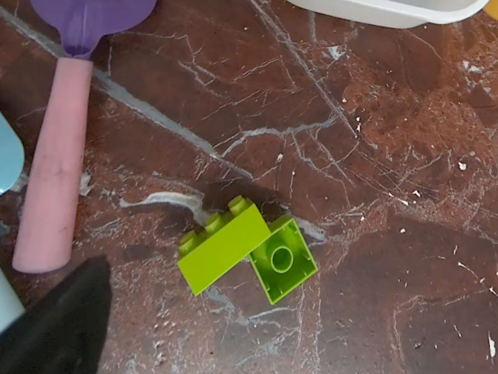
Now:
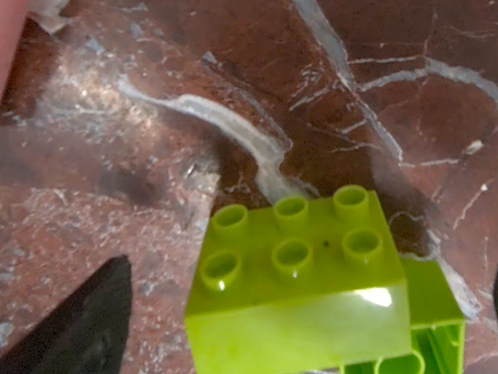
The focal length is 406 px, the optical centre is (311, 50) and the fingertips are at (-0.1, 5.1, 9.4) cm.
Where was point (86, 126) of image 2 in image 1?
[110, 231]
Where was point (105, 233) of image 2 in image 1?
[132, 284]
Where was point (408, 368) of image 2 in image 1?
[285, 258]
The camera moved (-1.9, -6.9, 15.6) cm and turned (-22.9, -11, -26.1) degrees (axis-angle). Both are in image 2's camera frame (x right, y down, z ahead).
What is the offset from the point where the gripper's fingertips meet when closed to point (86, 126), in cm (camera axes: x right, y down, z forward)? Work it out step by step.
In image 1: (110, 231)
Lens distortion: small, but non-square pixels can throw off triangulation
Depth ~ 10.5 cm
Right of the camera ~ -5.8 cm
Down from the camera ~ 1.8 cm
Offset = (right, down, depth) - fingertips = (-5.8, 1.8, 10.5) - (-0.1, 5.1, 9.4) = (-5.7, -3.3, 1.1) cm
Is that point where the fingertips would close? no
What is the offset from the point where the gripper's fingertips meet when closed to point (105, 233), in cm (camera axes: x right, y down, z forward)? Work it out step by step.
In image 1: (132, 284)
Lens distortion: small
Corrected for the turn = (132, 284) rotated by (22.9, 11, 26.1) degrees = (193, 29)
Disparity in y = 29 - 233 = -204 px
Pixels from centre = 29 - 50 = -21 px
Depth = (focal length * move down - pixels from centre * move ahead) / disparity = (406 * (-6.9) - (-21) * 15.6) / (-204) = (-2801.4 - (-327.6)) / (-204) = -2473.8 / (-204) = 12.1 cm
Right of the camera ~ -6.1 cm
Down from the camera ~ 5.1 cm
Offset = (right, down, depth) - fingertips = (-6.1, 5.1, 12.1) - (-0.1, 5.1, 9.4) = (-6.0, 0.0, 2.7) cm
Is that point where the fingertips would close? no
